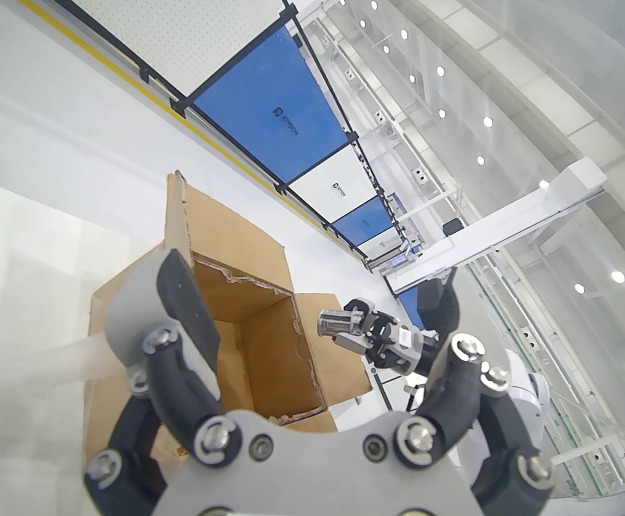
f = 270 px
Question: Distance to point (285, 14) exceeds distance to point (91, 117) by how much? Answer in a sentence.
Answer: In this image, point (285, 14) is behind point (91, 117) by roughly 0.50 meters.

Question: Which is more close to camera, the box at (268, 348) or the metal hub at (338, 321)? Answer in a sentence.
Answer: Of the metal hub at (338, 321) and the box at (268, 348), the one nearer the lens is the metal hub.

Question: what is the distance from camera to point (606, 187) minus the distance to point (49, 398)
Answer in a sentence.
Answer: The extra depth of point (606, 187) over point (49, 398) is 3.95 meters.

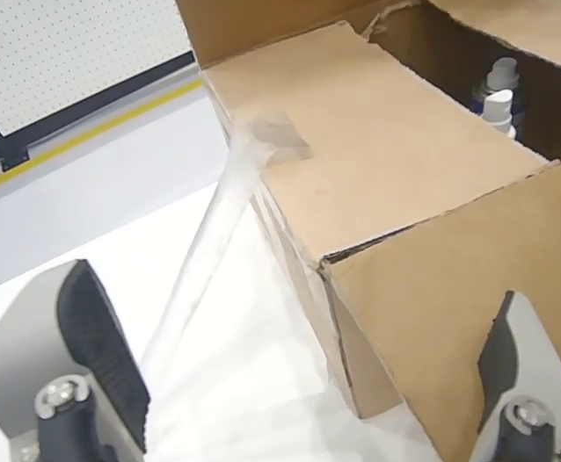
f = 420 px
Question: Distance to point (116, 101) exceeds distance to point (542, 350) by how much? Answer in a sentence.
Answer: In this image, point (116, 101) is behind point (542, 350) by roughly 2.14 meters.

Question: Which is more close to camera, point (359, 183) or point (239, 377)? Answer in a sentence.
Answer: Of point (239, 377) and point (359, 183), the one nearer the lens is point (359, 183).

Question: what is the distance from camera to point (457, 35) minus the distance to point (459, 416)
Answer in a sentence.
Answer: The extra depth of point (457, 35) over point (459, 416) is 0.25 meters.

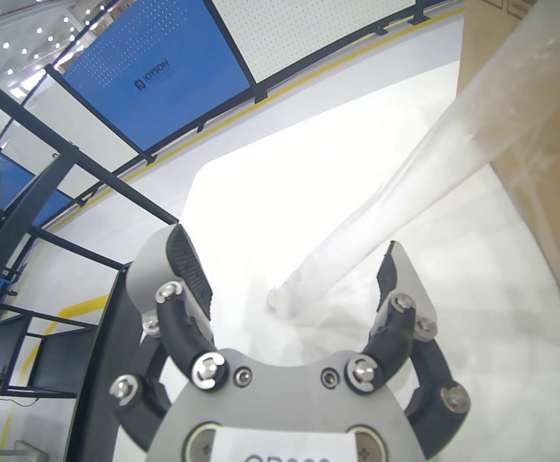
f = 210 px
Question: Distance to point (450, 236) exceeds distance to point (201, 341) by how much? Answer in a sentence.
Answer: In this image, point (450, 236) is behind point (201, 341) by roughly 0.08 meters.

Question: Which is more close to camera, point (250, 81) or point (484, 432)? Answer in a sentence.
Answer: Of point (484, 432) and point (250, 81), the one nearer the lens is point (484, 432).

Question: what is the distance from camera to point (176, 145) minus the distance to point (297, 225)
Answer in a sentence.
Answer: The extra depth of point (176, 145) over point (297, 225) is 1.99 meters.

